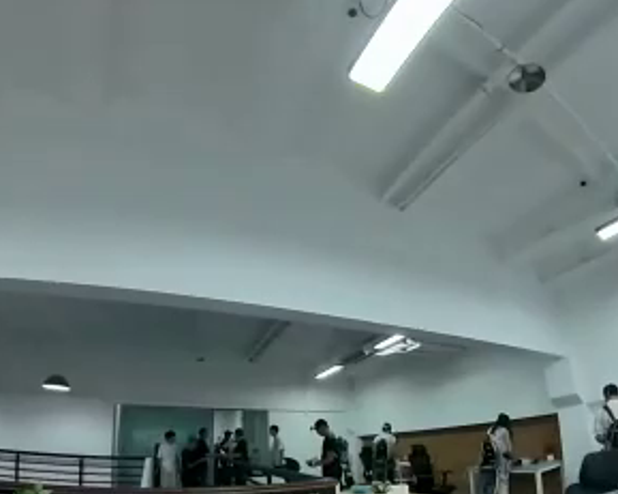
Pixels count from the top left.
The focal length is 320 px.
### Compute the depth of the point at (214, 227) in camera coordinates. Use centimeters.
233.9 cm

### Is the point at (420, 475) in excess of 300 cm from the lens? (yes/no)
yes

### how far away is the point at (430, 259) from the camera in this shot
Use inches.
120.9 in

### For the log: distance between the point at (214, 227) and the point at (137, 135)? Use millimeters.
1058 mm

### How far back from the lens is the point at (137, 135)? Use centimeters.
253.6 cm

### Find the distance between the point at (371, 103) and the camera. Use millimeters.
2637 mm

